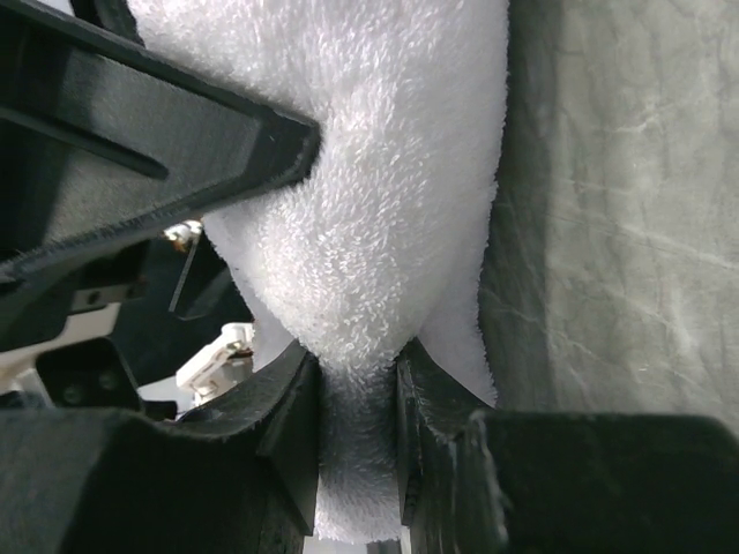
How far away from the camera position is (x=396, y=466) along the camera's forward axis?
0.116 m

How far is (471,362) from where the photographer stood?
0.150 metres

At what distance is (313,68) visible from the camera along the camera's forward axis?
9.4 centimetres

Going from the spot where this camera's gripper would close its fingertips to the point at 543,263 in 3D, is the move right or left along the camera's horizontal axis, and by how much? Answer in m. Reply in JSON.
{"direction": "right", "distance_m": 0.049}

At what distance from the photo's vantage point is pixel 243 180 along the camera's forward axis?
3.84 inches

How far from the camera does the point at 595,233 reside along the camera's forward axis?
0.101 meters

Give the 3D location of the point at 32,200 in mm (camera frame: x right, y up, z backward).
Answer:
(-84, 18, -109)

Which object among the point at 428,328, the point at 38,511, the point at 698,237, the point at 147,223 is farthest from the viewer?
the point at 428,328

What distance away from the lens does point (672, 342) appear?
0.086 metres

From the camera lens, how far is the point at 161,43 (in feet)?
0.329

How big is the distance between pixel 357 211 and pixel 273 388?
1.62 inches

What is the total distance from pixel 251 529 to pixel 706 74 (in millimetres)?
100

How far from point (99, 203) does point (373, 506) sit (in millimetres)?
101

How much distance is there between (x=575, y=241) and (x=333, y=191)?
58mm

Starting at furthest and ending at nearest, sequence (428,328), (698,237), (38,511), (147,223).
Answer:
(428,328) → (147,223) → (698,237) → (38,511)

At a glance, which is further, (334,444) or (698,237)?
(334,444)

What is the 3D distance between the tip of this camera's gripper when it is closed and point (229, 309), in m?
0.855

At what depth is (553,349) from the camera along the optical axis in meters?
0.122

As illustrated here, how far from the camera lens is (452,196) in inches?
4.19

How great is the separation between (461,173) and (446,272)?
25 millimetres

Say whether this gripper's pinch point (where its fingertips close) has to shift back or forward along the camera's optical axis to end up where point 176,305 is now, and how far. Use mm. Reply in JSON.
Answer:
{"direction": "forward", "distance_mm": 72}

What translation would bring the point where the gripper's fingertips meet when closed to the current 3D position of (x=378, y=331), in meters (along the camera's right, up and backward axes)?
(0.005, 0.005, 0.041)

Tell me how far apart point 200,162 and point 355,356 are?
0.056m

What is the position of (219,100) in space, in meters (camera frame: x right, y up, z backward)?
(-0.034, 0.037, -0.096)

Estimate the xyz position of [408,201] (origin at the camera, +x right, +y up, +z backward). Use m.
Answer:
(0.006, 0.016, -0.101)

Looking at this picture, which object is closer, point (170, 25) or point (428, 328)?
point (170, 25)
